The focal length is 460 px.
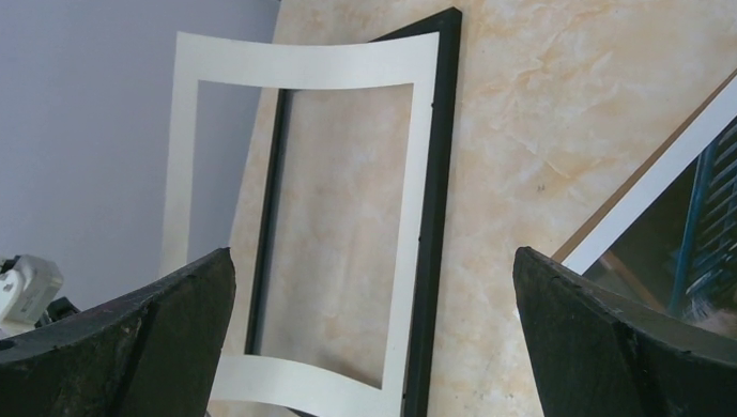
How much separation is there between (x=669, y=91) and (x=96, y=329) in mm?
337

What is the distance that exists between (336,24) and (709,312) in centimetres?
53.5

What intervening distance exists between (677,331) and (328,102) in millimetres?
561

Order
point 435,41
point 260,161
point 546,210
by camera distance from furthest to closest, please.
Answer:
point 260,161 > point 435,41 > point 546,210

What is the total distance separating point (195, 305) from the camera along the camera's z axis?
0.384ft

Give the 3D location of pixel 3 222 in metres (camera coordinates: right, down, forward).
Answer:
(-0.498, 0.019, 0.645)

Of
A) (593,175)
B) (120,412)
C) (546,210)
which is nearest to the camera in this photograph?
(120,412)

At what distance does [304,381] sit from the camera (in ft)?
1.664

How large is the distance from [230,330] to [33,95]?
0.433 m

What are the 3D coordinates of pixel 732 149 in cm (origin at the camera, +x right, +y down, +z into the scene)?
(21.4, -3.5, 26.0)

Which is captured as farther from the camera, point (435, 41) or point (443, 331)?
point (435, 41)

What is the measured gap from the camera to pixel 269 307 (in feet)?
2.143

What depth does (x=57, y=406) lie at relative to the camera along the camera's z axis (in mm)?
69

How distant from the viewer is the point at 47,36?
2.093 feet

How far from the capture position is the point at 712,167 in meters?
0.267

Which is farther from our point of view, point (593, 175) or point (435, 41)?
point (435, 41)

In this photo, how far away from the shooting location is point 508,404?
1.163 ft

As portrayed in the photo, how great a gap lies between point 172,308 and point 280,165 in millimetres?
584

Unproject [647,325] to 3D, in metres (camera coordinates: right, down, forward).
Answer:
(0.052, 0.022, 0.084)

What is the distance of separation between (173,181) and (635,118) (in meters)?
0.416

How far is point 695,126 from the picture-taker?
276 mm

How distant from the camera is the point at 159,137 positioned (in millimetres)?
746

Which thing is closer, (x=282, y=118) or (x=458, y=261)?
(x=458, y=261)
